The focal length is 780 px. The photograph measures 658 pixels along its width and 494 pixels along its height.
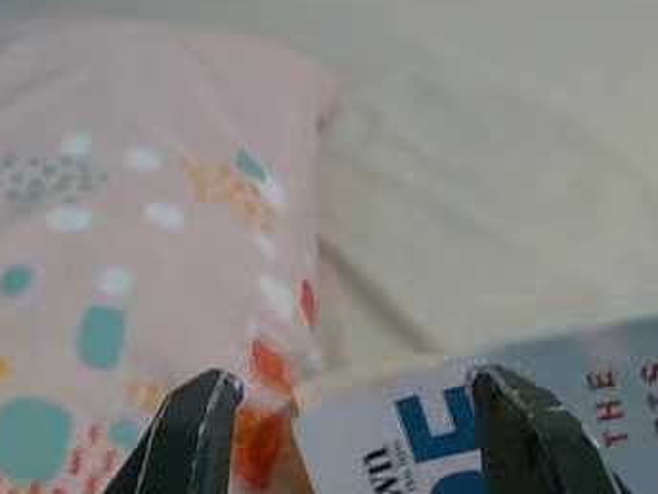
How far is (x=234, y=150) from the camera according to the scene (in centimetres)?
45.5

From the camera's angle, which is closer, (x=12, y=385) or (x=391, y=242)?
(x=12, y=385)

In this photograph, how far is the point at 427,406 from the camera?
0.851ft

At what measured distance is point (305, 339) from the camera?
366mm

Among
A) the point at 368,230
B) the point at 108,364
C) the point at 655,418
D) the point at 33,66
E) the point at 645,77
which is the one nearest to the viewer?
the point at 655,418

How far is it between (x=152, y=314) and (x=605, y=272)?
1.138ft

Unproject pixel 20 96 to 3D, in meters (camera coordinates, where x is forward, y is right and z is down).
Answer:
(0.449, -0.179, -0.087)

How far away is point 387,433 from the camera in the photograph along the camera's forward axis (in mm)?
264

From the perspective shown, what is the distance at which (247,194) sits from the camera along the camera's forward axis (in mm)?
423

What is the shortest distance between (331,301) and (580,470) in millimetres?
430

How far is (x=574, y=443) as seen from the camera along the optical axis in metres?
0.087

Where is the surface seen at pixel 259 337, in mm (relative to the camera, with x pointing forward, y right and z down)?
(337, -30, 39)

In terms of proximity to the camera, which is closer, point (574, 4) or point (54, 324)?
point (54, 324)

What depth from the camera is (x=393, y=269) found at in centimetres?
53.8

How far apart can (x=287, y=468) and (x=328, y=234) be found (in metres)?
0.276

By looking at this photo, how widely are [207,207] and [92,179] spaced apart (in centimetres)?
5.7

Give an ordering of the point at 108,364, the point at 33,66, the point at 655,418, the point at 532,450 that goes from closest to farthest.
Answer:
the point at 532,450
the point at 655,418
the point at 108,364
the point at 33,66

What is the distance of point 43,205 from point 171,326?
0.089 meters

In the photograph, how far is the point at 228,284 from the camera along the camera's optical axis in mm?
349

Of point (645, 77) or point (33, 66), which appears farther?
point (645, 77)

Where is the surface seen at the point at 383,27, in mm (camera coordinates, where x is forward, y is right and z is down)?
(855, 58, -235)

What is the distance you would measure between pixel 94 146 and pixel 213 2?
536 millimetres

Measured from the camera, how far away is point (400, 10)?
2.926 feet
